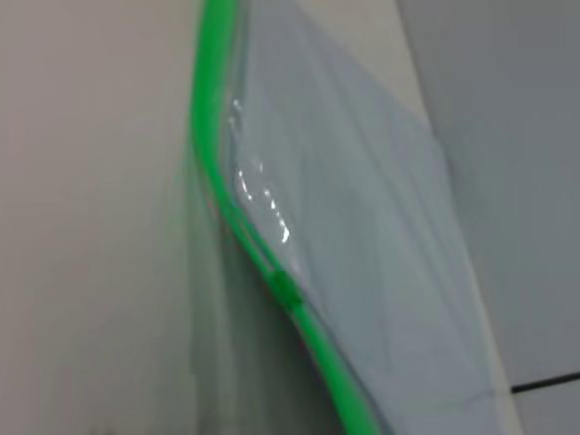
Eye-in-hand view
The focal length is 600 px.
What's the depth to the point at (58,128) in centimeters? A rough figure will do. Format: JSON

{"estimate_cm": 19}

depth from camera for the point at (497,132)
In centimeters, please. A rough figure will do. Format: JSON

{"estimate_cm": 42}

Can you tell me which is farther away, the point at (56,54) or the point at (558,123)? Format: JSON

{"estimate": "point at (558,123)"}

depth from camera for the point at (492,3)
In centimeters, please. A rough figure will do. Format: JSON

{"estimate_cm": 44}

